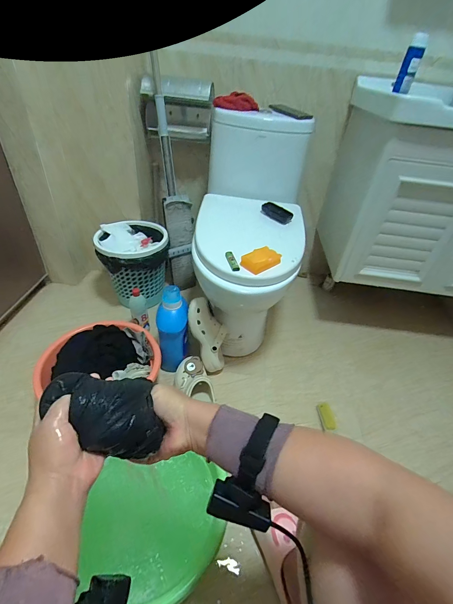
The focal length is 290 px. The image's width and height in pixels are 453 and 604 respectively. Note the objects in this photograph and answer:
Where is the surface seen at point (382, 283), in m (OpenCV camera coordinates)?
(0.563, -0.068, 1.053)

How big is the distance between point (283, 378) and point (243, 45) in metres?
1.146

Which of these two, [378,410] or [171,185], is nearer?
[378,410]

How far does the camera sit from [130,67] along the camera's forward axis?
91.5cm

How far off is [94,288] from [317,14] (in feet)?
4.168

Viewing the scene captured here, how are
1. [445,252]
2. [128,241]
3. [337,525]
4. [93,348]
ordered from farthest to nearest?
[128,241] > [445,252] > [93,348] > [337,525]

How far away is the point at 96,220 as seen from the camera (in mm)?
1174

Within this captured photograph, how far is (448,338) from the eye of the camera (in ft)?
3.936

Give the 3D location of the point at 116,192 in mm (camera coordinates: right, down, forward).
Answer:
(-426, -426, 1130)

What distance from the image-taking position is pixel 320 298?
148.0cm

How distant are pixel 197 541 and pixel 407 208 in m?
1.029

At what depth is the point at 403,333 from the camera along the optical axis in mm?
1207

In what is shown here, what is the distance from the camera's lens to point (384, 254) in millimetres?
984

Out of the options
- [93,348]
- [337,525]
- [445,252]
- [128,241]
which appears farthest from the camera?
[128,241]

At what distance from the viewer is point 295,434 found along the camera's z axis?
32.9 centimetres

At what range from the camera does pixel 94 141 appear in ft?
3.294

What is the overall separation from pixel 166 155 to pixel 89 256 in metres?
0.544

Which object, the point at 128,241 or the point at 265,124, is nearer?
the point at 265,124

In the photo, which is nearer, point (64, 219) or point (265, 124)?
point (265, 124)

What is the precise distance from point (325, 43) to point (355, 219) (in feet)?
1.869

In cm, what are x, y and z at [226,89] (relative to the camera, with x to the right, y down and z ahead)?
(0.1, -80.9, 111.0)

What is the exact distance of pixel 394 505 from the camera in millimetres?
247

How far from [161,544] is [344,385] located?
71.1 cm
